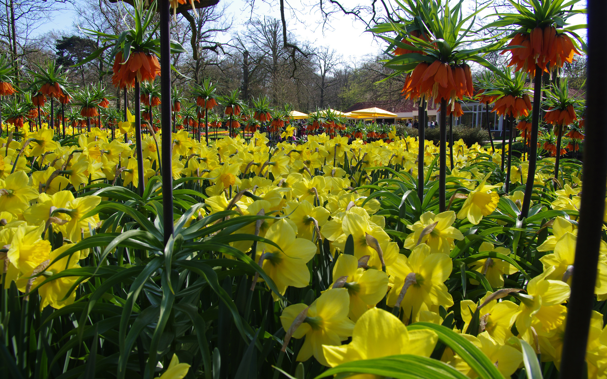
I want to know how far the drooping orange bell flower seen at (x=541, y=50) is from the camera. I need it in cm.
103.5 cm, roughly.
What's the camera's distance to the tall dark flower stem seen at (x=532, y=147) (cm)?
I'd estimate 102.0 cm.
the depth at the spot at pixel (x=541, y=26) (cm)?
The camera is 104.1 cm from the spot at pixel (x=541, y=26).
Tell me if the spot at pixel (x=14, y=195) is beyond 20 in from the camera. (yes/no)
Yes
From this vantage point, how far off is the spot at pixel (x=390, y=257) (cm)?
76.8 cm or so.
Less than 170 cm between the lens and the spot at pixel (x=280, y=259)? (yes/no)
Yes
